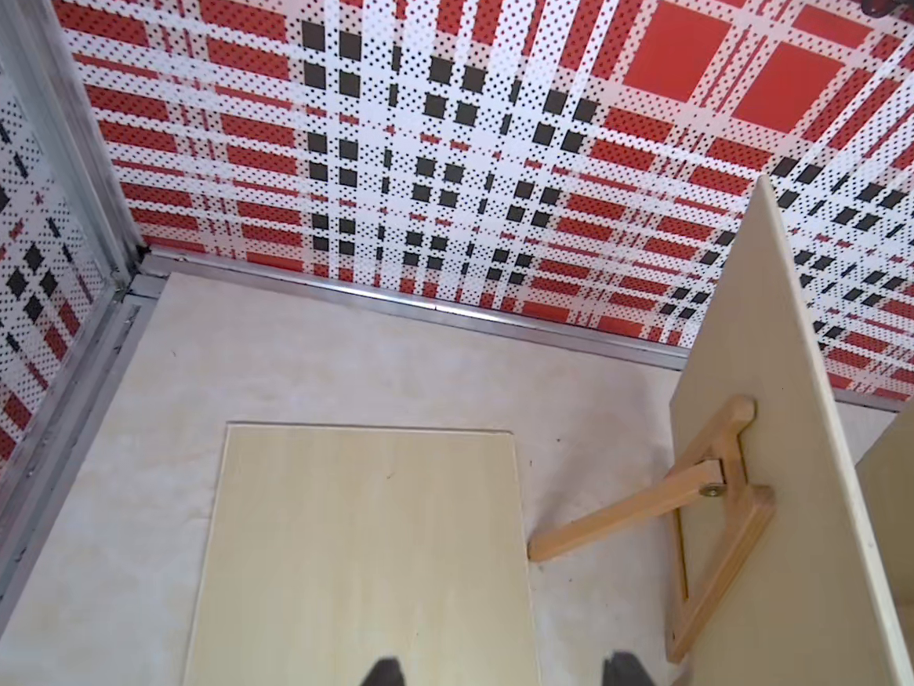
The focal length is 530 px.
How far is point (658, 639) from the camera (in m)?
0.541
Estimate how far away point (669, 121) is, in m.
0.516
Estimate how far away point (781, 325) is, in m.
0.342
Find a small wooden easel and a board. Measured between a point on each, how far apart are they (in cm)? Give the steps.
Small wooden easel: at (709, 474), depth ≈ 38.8 cm
Board: at (364, 549), depth ≈ 50.6 cm
Gap in the image plane ≈ 29.6 cm
Depth gap = 50.6 - 38.8 = 11.8 cm
Total distance = √(gap in the image plane² + depth gap²) = √(29.6² + 11.8²) = 31.9 cm
